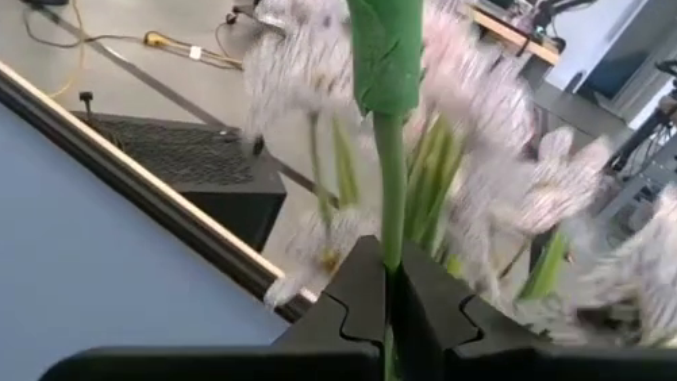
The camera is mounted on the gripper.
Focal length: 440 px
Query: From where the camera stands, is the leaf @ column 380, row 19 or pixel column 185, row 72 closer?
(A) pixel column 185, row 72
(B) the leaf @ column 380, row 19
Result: B
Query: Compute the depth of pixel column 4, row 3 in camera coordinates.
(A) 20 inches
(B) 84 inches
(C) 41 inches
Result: B
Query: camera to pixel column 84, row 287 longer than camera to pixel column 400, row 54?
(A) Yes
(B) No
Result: A
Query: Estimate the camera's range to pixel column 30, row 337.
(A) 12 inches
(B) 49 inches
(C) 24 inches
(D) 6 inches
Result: A
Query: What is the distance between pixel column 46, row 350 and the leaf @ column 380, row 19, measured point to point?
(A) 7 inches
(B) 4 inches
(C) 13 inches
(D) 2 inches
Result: C
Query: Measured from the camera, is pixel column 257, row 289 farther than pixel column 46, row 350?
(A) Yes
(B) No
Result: A
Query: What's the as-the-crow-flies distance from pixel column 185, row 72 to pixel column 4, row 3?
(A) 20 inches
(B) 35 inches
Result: B
